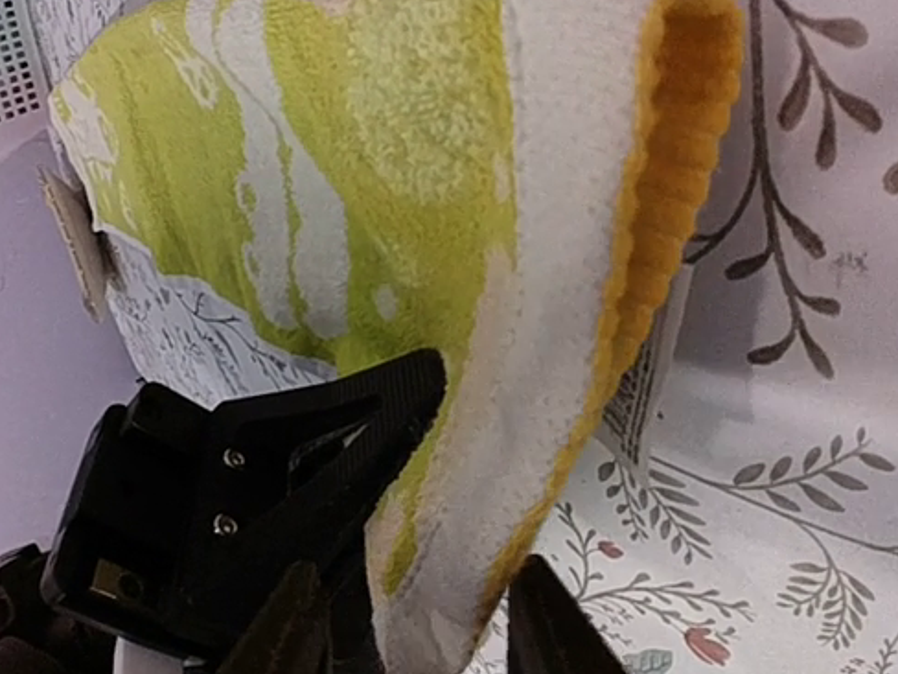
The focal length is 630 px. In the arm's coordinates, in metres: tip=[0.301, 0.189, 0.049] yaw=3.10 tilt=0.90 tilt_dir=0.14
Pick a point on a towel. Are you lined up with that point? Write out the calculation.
Towel: pixel (446, 148)
Where the gripper would land, going straight down: (590, 446)
Offset right in the picture: about -0.024 m
Offset up in the picture: about 0.058 m
Picture right, in the arm's axes = (cos(yaw), sin(yaw)) = (cos(3.10), sin(3.10)) = (-0.999, 0.042)
Picture up, in the arm's axes = (-sin(yaw), cos(yaw)) = (-0.042, -0.999)
Move = offset right * picture right + offset up * picture up = -0.024 * (-0.999, 0.042) + 0.058 * (-0.042, -0.999) = (0.022, -0.059) m
New position = tip + move = (0.301, 0.189) + (0.022, -0.059) = (0.323, 0.130) m
Distance to move = sqrt(0.022^2 + (-0.059)^2) = 0.063 m
Lined up (within 0.02 m)? 0.063 >= 0.02, so no
